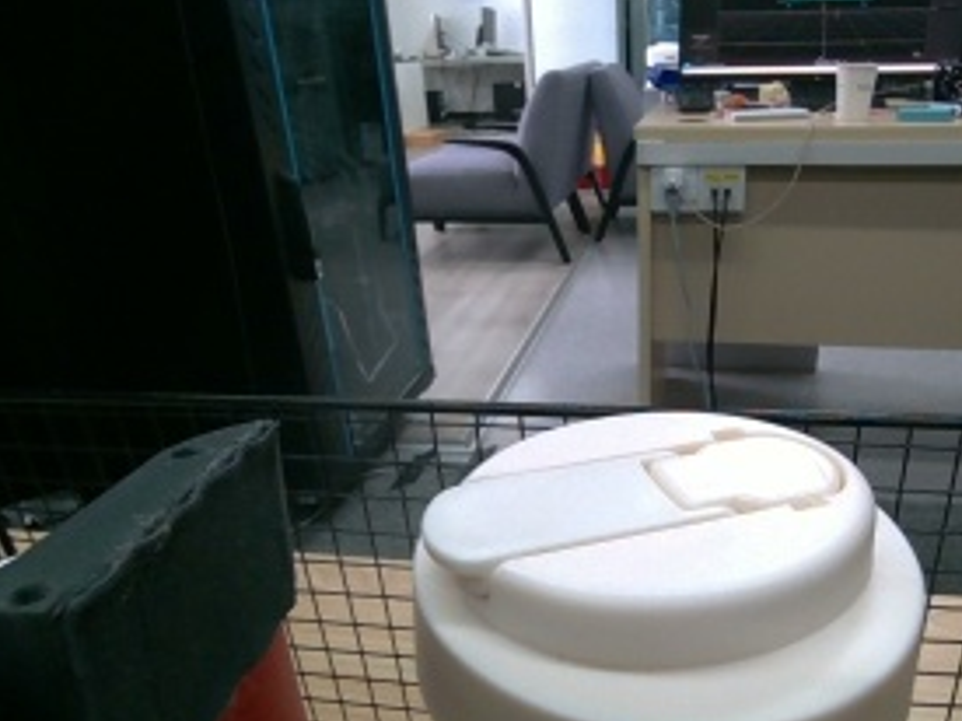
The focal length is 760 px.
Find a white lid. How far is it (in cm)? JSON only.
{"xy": [659, 547], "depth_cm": 11.0}
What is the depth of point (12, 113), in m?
1.137
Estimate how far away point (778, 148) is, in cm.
133.6
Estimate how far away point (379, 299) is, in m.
1.745
